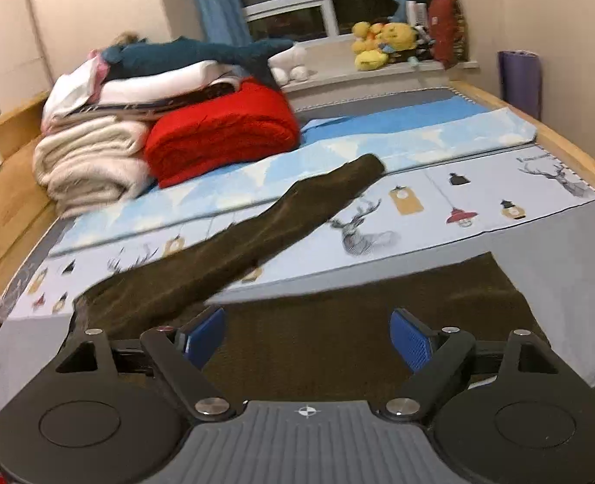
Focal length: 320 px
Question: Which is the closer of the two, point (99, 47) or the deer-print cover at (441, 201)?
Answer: deer-print cover at (441, 201)

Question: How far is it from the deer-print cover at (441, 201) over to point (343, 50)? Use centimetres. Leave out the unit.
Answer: 151.4

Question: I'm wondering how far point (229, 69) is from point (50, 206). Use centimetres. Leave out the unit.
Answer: 107.8

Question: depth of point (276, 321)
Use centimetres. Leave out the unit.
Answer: 55.4

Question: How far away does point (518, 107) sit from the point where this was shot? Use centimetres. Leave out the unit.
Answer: 114.1

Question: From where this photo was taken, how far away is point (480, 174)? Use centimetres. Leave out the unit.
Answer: 76.6

